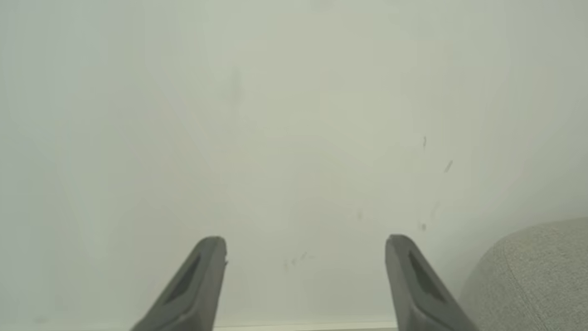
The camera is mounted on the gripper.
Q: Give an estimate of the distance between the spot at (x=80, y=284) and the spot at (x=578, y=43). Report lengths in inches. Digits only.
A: 31.4
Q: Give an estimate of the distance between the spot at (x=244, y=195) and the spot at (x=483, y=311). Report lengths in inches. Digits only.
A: 13.7
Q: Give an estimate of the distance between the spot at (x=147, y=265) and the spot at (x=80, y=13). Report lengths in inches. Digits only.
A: 14.2
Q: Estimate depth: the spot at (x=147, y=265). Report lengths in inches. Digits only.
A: 25.7
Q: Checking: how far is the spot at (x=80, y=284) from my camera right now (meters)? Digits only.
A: 0.688
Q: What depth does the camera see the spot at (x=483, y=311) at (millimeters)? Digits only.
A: 369
